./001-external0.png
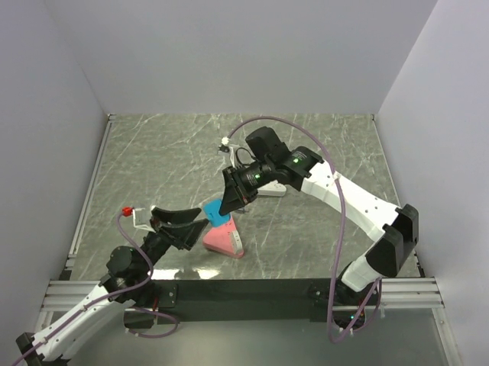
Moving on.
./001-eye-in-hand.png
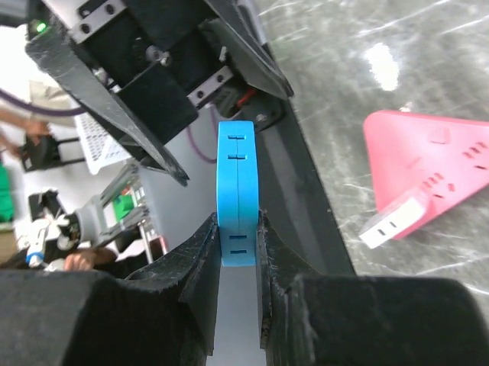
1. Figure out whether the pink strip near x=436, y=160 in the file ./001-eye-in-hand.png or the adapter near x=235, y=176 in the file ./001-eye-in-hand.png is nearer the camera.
The adapter
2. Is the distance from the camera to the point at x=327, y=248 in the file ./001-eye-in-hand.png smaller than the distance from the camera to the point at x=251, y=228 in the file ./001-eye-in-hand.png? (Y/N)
N
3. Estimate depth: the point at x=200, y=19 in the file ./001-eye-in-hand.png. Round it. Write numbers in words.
Twenty-one centimetres
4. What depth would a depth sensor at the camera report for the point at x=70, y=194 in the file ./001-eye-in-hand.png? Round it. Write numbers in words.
Two hundred five centimetres
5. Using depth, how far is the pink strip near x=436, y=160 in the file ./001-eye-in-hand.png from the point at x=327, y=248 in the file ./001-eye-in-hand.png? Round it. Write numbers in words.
Eighteen centimetres
